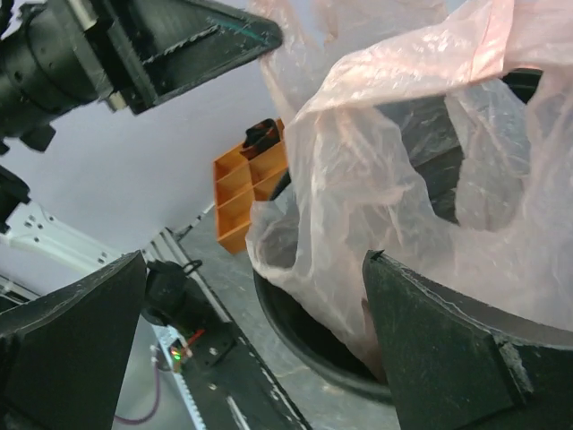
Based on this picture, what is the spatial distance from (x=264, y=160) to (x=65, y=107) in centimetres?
55.5

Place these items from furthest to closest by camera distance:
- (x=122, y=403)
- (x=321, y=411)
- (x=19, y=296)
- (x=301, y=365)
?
(x=19, y=296)
(x=122, y=403)
(x=301, y=365)
(x=321, y=411)

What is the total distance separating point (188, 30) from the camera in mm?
213

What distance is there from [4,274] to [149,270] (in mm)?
446

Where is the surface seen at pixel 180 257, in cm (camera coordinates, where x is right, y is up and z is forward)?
(-22.4, -9.0, 80.0)

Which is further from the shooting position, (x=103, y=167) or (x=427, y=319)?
(x=103, y=167)

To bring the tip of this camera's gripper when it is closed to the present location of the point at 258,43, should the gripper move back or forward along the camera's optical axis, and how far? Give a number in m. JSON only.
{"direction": "forward", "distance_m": 0.066}

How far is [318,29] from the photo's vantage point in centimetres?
21.8

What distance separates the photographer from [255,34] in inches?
8.36

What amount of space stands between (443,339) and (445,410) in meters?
0.016

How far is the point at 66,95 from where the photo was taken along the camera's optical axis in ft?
0.761

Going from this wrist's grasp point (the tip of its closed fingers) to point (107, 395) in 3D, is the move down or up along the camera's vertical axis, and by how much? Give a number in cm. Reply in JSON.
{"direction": "down", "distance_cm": 3.5}

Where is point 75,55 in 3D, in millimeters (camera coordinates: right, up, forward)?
(-121, 91, 212)

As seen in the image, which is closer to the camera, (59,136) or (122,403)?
(122,403)

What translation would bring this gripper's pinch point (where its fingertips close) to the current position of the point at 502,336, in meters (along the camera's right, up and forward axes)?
(0.051, -0.004, -0.078)

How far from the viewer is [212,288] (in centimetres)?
69.5

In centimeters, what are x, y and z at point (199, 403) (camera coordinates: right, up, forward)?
(-12.8, -27.6, 55.6)

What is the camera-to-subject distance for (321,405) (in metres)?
0.473

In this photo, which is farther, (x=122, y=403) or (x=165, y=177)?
(x=165, y=177)

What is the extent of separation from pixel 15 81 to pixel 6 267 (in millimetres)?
711

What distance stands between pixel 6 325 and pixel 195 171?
0.833 metres

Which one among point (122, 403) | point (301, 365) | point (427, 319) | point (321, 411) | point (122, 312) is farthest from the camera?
point (122, 403)

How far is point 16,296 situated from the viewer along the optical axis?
2.458ft

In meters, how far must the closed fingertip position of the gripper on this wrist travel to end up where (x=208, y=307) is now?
0.536

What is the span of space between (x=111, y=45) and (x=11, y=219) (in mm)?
378

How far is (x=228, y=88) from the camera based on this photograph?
33.44 inches

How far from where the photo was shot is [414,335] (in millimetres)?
104
